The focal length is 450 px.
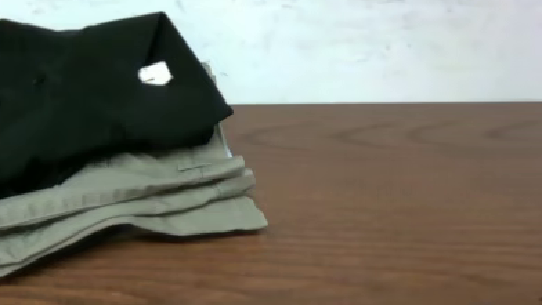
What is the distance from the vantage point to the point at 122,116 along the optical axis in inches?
13.58

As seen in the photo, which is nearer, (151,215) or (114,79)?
(151,215)

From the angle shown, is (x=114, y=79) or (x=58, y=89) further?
(x=114, y=79)

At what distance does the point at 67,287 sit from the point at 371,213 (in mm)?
263

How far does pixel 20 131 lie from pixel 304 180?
26.1 cm

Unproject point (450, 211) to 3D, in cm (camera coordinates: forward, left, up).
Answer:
(42.1, -16.5, -5.5)

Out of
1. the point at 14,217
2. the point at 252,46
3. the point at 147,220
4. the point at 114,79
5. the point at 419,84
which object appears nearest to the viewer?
the point at 14,217

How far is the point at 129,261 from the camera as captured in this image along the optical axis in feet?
1.112

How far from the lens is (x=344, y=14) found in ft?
1.892

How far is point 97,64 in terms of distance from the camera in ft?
1.222

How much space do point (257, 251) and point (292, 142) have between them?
192 mm

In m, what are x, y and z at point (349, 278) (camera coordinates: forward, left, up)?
(0.339, -0.059, -0.095)

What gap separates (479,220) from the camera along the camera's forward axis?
413 mm

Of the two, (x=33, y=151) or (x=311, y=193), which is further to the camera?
(x=311, y=193)

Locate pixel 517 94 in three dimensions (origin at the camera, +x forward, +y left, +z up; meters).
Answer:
(0.659, -0.351, 0.082)

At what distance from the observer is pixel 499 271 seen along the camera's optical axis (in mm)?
355

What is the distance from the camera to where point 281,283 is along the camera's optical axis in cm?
33.0

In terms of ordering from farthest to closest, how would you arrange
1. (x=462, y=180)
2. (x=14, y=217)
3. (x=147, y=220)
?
(x=462, y=180) → (x=147, y=220) → (x=14, y=217)

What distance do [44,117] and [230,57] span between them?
0.306 m

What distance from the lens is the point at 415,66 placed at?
62.1 centimetres

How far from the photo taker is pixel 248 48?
1.915ft

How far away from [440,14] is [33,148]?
0.507 m

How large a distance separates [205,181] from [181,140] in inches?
1.58
